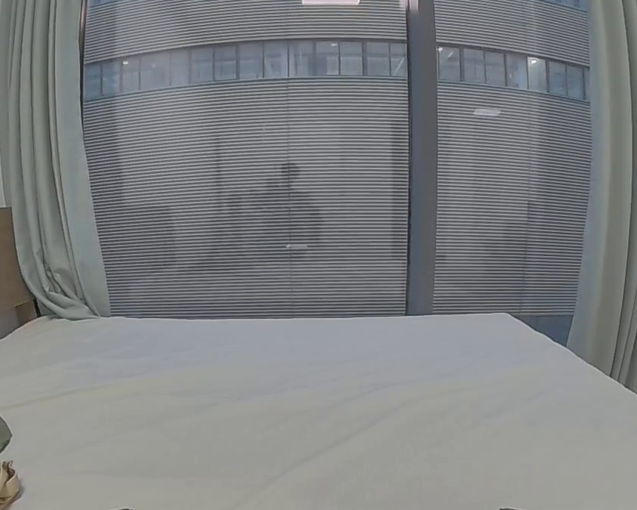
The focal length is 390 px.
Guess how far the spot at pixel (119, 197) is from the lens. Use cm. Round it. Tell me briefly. In camera coordinates, the spot at pixel (119, 197) has a depth of 155 cm.
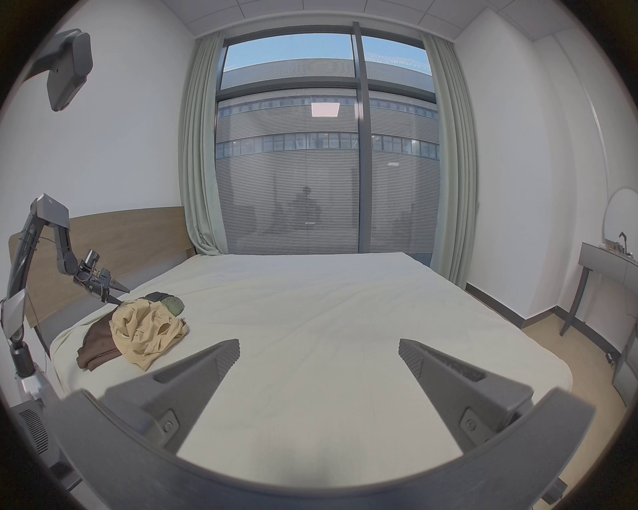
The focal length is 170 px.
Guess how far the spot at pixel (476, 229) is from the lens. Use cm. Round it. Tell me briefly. In camera coordinates, the spot at pixel (476, 229) has a depth of 127 cm.
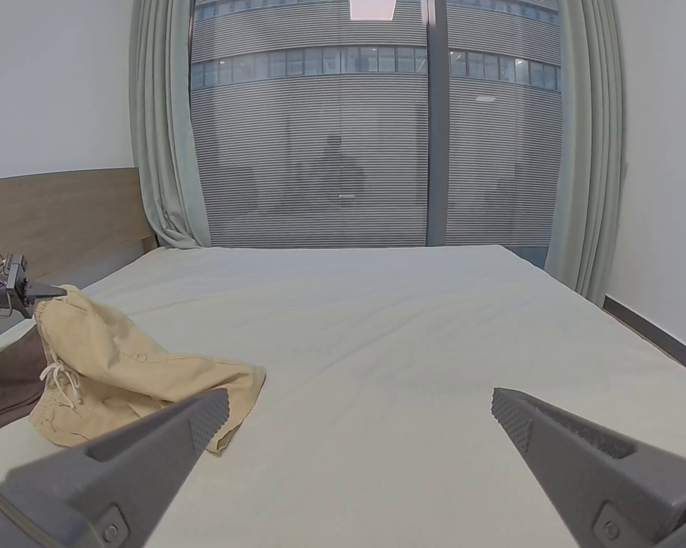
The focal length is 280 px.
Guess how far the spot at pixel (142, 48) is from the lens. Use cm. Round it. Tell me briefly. In camera coordinates, the spot at pixel (142, 48) has a depth of 108 cm.
